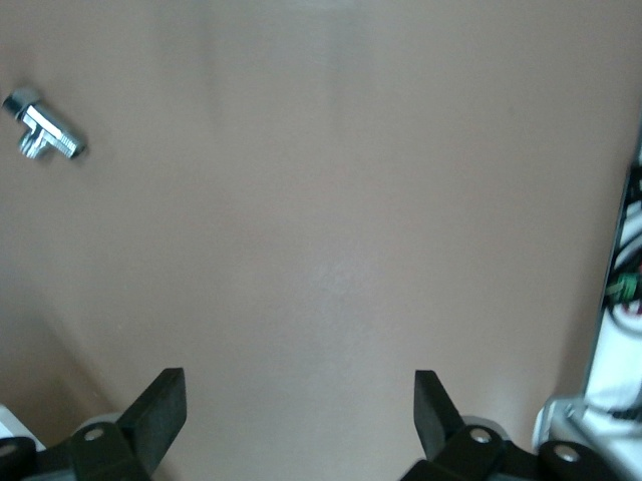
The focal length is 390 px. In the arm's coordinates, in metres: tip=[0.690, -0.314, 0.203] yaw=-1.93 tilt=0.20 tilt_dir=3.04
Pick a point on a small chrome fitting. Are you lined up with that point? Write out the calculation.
Small chrome fitting: pixel (43, 126)
Going straight down, the gripper lands at: (301, 250)
Error right in the image ~ -0.201 m
Error up in the image ~ 0.115 m
Image right, in the arm's axes = (cos(yaw), sin(yaw)) = (cos(-1.93), sin(-1.93)) = (-0.352, -0.936)
Image up, in the arm's axes = (-sin(yaw), cos(yaw)) = (0.936, -0.352)
Move = error right * image right + error up * image up = -0.201 * (-0.352, -0.936) + 0.115 * (0.936, -0.352) = (0.178, 0.148) m
Target = tip + move = (0.690, -0.314) + (0.178, 0.148) = (0.868, -0.166) m
Length of the move = sqrt(0.178**2 + 0.148**2) = 0.231 m
Lined up (within 0.02 m)? 0.231 >= 0.02, so no
